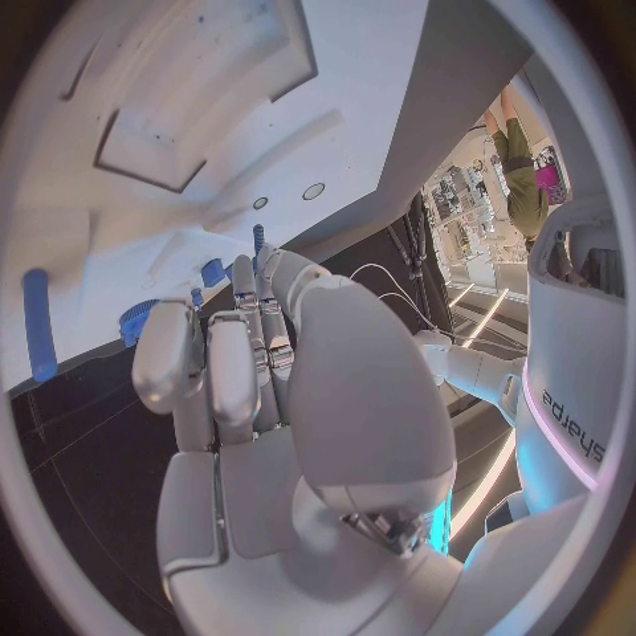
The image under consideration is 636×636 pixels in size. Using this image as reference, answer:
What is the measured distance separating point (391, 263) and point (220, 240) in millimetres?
655

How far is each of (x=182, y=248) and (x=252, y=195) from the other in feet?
0.219

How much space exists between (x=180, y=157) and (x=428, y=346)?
1.672ft

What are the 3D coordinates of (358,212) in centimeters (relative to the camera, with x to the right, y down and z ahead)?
(8.4, -14.9, 29.1)

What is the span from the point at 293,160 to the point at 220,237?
0.269 feet

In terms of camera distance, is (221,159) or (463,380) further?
(463,380)

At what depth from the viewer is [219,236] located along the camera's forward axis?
13.6 cm

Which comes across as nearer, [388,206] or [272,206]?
[272,206]

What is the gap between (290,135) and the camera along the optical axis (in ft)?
0.259

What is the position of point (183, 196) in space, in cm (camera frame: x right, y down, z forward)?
(-7.2, -5.5, 7.8)

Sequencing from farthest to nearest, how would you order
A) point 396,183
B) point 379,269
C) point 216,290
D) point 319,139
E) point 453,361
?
point 379,269
point 453,361
point 216,290
point 396,183
point 319,139

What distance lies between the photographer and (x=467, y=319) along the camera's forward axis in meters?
3.239

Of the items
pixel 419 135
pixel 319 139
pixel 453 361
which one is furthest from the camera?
pixel 453 361

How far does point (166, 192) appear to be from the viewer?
6.7cm

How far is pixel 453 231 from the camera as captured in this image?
2.663 metres

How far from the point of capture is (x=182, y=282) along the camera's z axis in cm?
17.4

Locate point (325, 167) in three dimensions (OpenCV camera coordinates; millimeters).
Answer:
(11, -96, 124)

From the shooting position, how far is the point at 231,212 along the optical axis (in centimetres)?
11.6

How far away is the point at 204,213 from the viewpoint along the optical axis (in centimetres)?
10.1

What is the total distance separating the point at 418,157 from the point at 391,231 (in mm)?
499

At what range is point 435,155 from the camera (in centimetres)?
17.3

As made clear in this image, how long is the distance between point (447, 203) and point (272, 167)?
3782 mm
